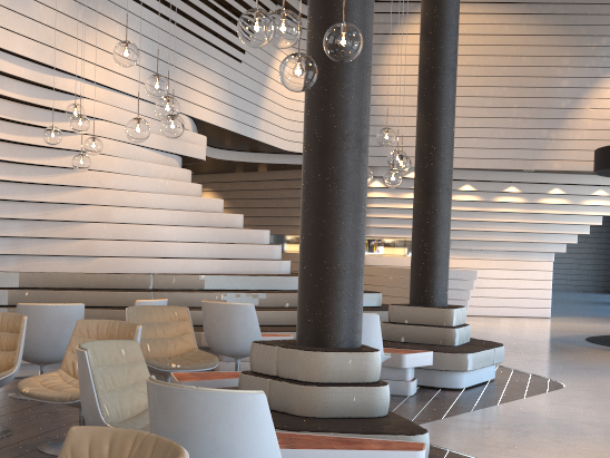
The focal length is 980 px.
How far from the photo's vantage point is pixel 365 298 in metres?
11.7

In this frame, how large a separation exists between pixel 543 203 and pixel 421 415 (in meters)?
12.0

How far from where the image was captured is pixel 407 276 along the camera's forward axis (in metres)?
17.9

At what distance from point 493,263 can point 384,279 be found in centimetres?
232

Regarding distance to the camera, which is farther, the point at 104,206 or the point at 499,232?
the point at 499,232

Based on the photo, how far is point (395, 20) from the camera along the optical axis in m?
17.8

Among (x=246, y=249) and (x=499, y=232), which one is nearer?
(x=246, y=249)

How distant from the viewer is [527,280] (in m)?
19.2

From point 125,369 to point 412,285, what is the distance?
529 centimetres

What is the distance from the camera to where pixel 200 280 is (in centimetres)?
1071

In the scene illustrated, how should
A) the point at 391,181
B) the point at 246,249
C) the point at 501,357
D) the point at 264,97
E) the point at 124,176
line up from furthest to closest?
the point at 264,97 → the point at 246,249 → the point at 124,176 → the point at 501,357 → the point at 391,181

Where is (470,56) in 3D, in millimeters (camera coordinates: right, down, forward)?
(2878, -3018, 17767)

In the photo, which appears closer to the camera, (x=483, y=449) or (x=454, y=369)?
(x=483, y=449)

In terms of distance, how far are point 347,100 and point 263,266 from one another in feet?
20.2

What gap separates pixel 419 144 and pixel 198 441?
6.75m

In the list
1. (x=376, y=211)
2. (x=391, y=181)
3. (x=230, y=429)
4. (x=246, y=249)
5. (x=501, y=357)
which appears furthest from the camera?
(x=376, y=211)

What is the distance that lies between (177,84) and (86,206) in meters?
2.74

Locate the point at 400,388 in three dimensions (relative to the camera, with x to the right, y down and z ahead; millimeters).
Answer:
(819, 1382, 8553)

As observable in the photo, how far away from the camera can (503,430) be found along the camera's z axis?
7.08m

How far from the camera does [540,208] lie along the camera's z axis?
61.8 ft

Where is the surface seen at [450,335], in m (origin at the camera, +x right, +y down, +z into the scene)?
(1.37, 1.02, 9.46)

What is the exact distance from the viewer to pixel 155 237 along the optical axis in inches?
421

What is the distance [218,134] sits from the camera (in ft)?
48.7
